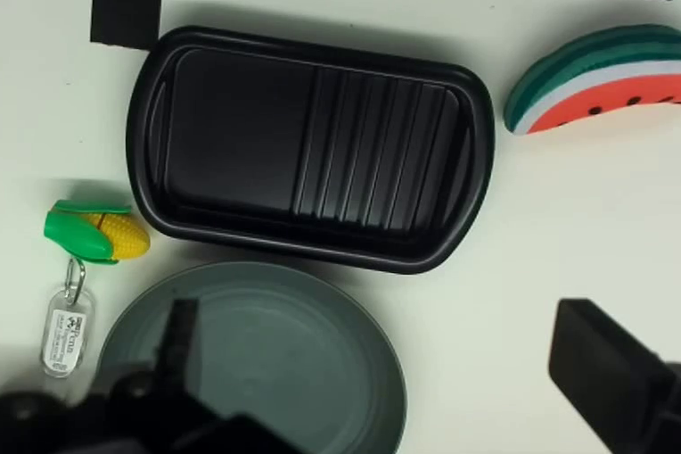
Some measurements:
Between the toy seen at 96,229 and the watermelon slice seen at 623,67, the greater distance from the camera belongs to the toy.
